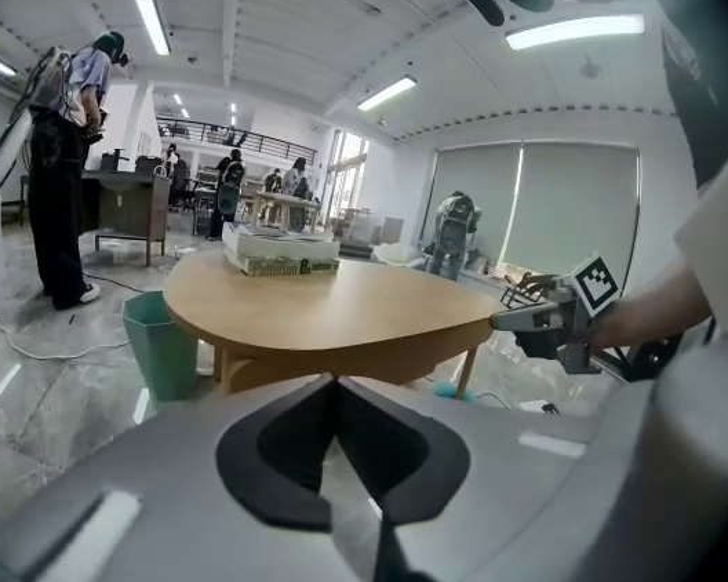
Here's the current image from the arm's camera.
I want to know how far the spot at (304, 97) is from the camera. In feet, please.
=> around 9.5 ft
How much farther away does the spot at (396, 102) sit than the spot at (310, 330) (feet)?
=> around 8.5 ft
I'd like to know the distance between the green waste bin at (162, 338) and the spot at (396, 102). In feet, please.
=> around 14.2 ft
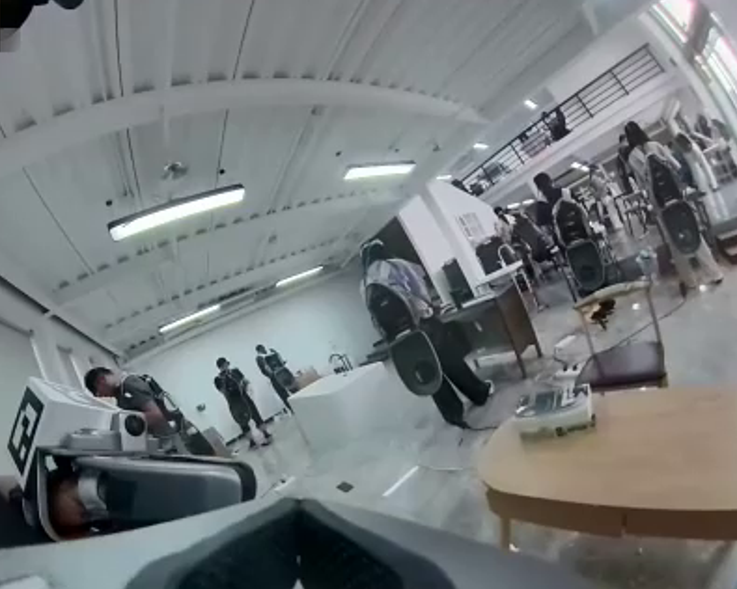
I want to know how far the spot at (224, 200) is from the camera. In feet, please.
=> around 7.6 ft
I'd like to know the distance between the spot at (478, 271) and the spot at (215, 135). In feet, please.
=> around 13.9 ft
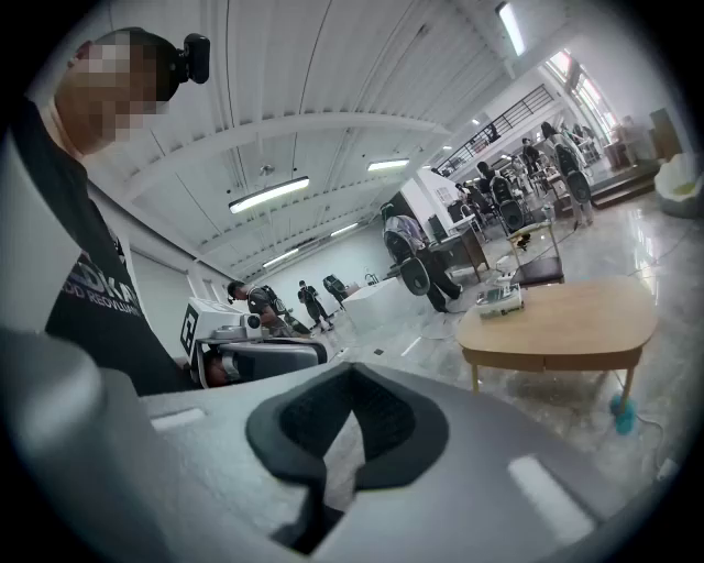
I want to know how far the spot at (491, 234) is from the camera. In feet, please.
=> around 11.3 ft
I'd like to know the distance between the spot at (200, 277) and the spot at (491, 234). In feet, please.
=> around 21.2 ft
